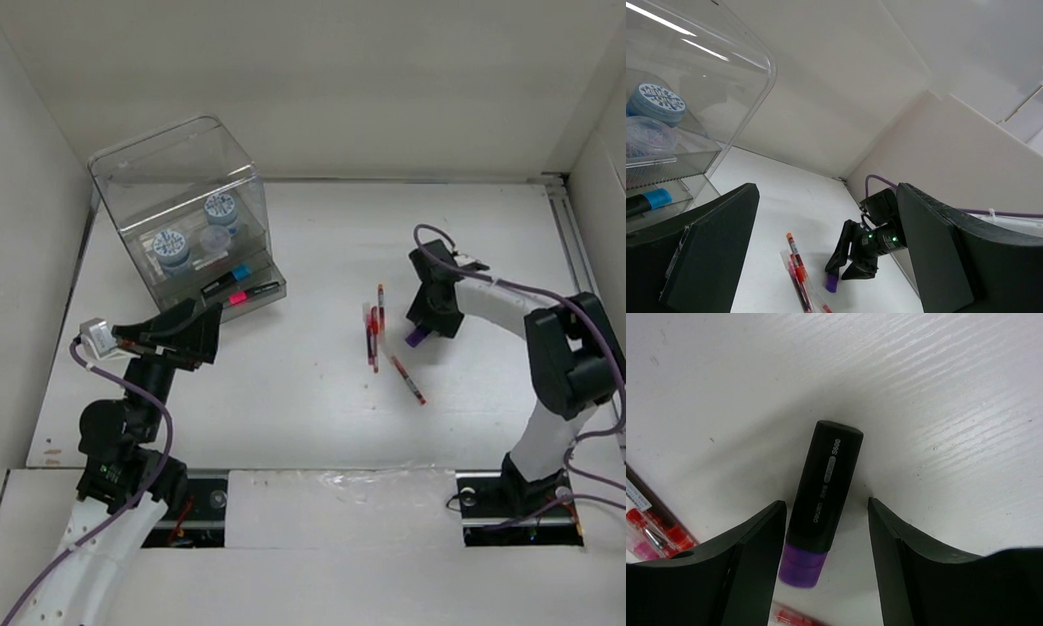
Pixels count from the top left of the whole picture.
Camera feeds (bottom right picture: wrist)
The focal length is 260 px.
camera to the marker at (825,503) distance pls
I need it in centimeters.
Around 13.5 cm.

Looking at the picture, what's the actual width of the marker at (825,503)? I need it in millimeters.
It's about 26 mm across.

